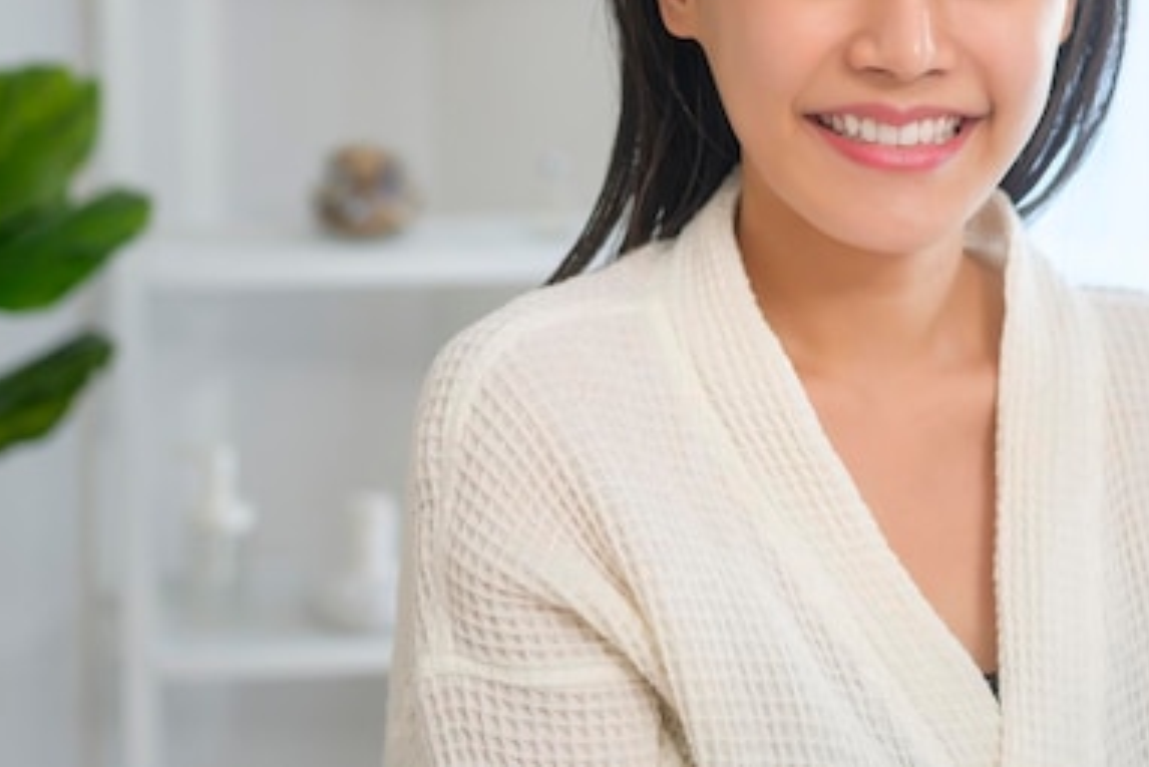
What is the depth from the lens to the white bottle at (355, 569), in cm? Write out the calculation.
Edges: (364, 489), (354, 632)
Actual span across the line of sight ≈ 16.5 cm
Span in pixels = √((364 − 354)² + (632 − 489)²) = 143 px
Focal length ≈ 2600 px
Depth = focal length × actual span ÷ span in pixels = 2600 × 16.5 ÷ 143 = 300.0 cm
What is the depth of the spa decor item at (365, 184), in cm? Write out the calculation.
Edges: (313, 197), (416, 197)
Actual span across the line of sight ≈ 11.9 cm
Span in pixels = 416 − 313 = 103 px
Depth = focal length × actual span ÷ span in pixels = 2600 × 11.9 ÷ 103 = 300.4 cm
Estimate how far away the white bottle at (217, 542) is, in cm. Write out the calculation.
Edges: (221, 440), (221, 622)
Actual span across the line of sight ≈ 21.6 cm
Span in pixels = 622 − 440 = 182 px
Depth = focal length × actual span ÷ span in pixels = 2600 × 21.6 ÷ 182 = 308.6 cm
